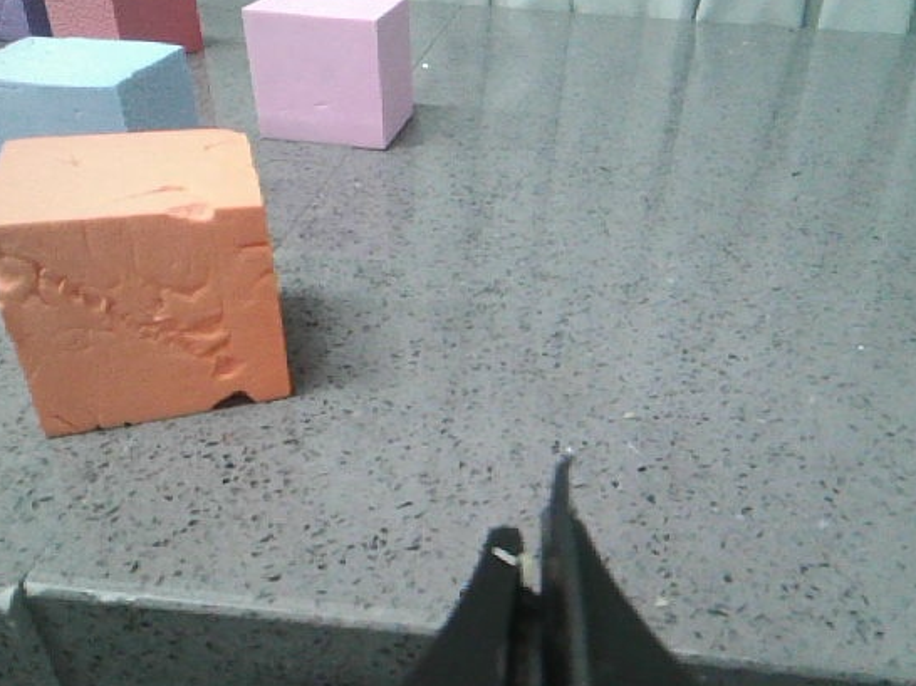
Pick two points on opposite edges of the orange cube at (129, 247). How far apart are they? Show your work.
Actual size ≈ 8.2 cm
Endpoints: (111, 135), (157, 420)
Size in the image = √((157 − 111)² + (420 − 135)²) = 289 px
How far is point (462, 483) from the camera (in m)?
0.211
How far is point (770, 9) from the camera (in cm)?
68.8
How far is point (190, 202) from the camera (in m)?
0.204
